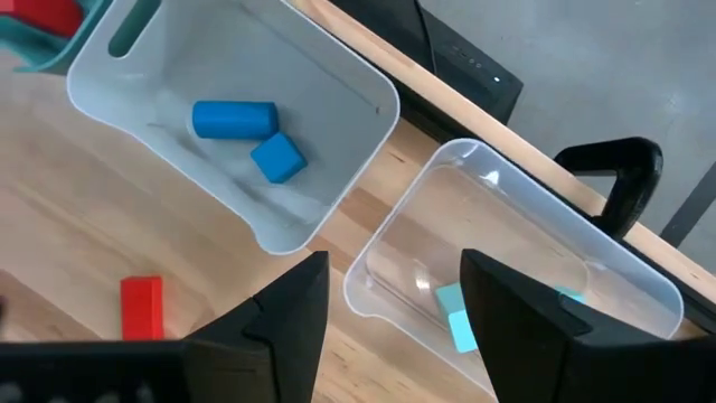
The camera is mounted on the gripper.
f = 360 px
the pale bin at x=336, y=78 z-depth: 12.2 inches
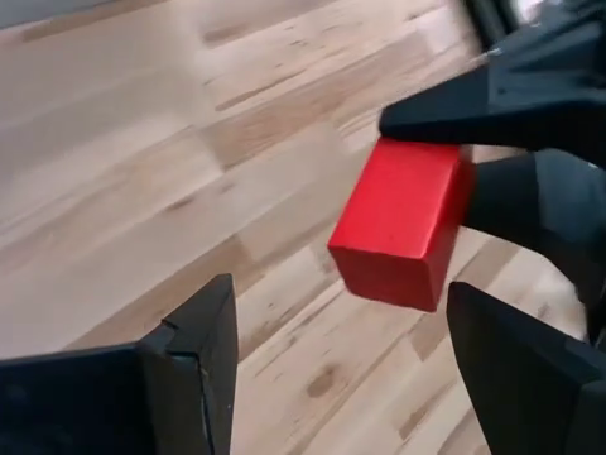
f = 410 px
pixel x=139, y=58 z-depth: 12.2 inches
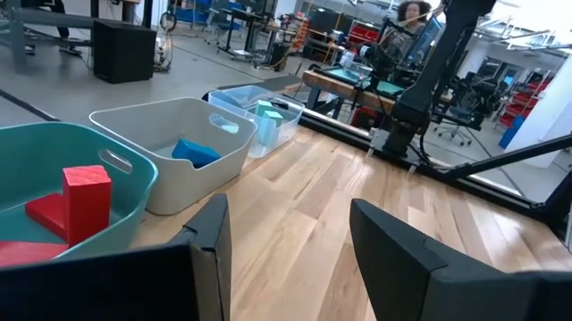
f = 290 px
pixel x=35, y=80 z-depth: 95.7 inches
